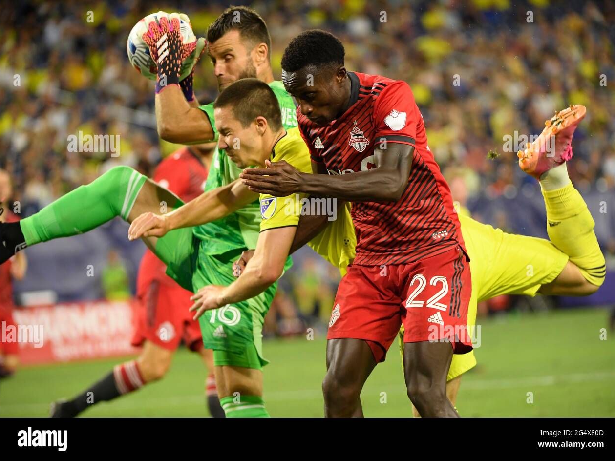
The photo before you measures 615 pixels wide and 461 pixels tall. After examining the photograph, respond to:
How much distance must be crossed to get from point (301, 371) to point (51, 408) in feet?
12.8

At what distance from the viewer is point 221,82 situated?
508 cm

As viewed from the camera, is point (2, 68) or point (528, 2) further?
point (528, 2)

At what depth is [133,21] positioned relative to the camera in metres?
15.8

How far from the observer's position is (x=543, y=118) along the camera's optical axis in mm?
16198

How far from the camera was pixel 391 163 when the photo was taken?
12.3ft

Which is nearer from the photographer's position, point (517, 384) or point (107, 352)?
point (517, 384)

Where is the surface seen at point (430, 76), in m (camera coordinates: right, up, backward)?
(2.77, 3.45, -17.24)

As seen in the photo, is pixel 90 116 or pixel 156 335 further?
pixel 90 116

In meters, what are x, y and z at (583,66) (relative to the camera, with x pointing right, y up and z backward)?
(6.17, 3.68, -17.15)

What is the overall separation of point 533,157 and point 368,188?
66.5 inches

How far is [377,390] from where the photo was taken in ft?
26.5

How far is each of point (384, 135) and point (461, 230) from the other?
1056 mm

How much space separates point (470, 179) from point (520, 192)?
957mm

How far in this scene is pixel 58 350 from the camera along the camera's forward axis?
11523 mm

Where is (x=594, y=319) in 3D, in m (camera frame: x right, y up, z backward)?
(4.93, -1.52, -13.16)

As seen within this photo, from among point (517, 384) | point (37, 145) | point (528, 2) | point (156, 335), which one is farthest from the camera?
point (528, 2)

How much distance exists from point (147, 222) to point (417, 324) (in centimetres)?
168

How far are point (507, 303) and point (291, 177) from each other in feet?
38.6

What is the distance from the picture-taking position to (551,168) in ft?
16.1

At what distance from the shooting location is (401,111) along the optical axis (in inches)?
153

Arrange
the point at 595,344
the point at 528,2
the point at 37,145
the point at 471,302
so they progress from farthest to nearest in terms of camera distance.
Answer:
the point at 528,2
the point at 37,145
the point at 595,344
the point at 471,302

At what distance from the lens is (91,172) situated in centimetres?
1349
